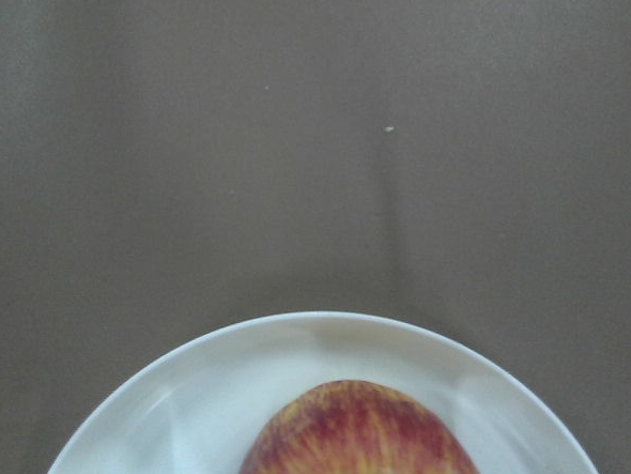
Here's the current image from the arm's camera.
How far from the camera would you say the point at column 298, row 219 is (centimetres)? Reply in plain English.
The distance from the camera to the point at column 298, row 219 is 17.4 centimetres.

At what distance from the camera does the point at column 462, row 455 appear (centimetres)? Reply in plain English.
From the look of it, the point at column 462, row 455 is 11.9 centimetres from the camera.

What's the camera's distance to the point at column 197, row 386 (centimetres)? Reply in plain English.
The distance from the camera to the point at column 197, row 386 is 15.8 centimetres.

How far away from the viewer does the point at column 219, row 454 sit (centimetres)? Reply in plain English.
Relative to the camera, the point at column 219, row 454 sits at a depth of 16.0 centimetres.

